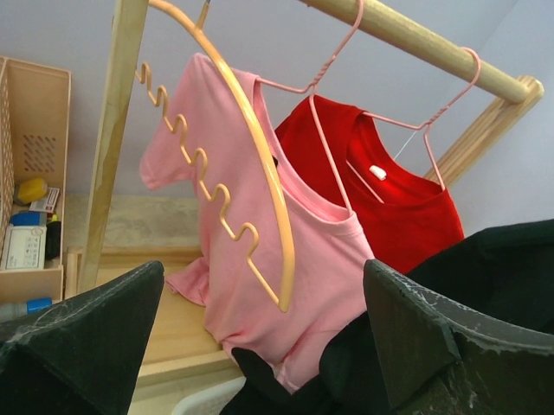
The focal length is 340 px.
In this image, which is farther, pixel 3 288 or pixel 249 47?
pixel 249 47

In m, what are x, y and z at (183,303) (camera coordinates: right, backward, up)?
(-0.186, -0.637, -0.177)

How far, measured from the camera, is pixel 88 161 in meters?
0.681

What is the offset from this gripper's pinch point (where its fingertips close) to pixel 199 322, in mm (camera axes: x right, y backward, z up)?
(-145, -478, -183)

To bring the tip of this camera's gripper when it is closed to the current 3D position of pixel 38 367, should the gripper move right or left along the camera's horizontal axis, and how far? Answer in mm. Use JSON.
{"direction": "left", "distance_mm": 44}

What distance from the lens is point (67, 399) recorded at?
0.081 metres

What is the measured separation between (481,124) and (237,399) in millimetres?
555

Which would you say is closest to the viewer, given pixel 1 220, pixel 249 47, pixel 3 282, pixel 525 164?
pixel 3 282

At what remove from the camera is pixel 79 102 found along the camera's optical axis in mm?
593

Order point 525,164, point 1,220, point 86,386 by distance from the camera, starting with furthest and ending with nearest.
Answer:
point 525,164 → point 1,220 → point 86,386

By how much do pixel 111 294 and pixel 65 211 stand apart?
2.251 ft

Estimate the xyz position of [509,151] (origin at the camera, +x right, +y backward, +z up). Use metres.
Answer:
(0.542, -0.791, 0.140)

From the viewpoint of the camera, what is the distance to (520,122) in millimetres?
774

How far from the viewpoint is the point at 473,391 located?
0.067 meters

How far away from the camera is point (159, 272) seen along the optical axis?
5.67 inches

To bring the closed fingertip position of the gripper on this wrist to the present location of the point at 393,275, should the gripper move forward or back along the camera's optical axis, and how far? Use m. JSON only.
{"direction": "back", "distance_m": 0.028}

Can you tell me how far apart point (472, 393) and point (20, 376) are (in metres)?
0.090

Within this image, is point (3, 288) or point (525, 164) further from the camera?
point (525, 164)

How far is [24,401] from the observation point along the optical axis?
2.66 inches

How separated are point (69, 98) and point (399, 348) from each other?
61.0cm

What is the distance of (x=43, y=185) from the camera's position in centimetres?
64.1

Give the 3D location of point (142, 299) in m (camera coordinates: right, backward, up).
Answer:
(-0.052, -0.125, -0.033)

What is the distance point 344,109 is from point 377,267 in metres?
0.438

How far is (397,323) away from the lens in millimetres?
106

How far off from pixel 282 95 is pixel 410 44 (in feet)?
1.435

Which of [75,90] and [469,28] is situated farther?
[469,28]

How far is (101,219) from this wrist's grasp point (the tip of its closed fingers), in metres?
0.274
